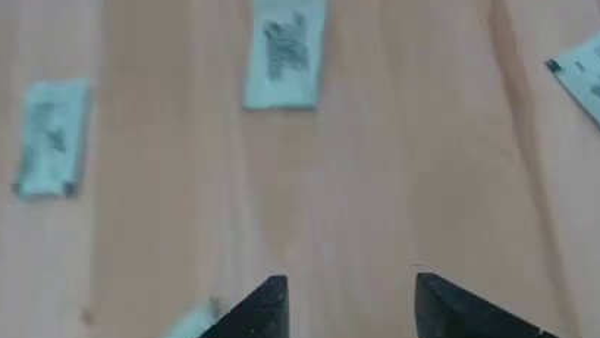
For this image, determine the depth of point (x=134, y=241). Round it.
0.20 m
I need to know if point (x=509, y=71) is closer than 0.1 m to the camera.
no
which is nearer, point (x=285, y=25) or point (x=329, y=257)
point (x=329, y=257)
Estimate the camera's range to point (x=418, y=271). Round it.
0.18 m
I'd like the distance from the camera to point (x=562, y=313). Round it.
0.17 m
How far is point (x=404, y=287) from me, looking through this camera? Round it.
0.18 m
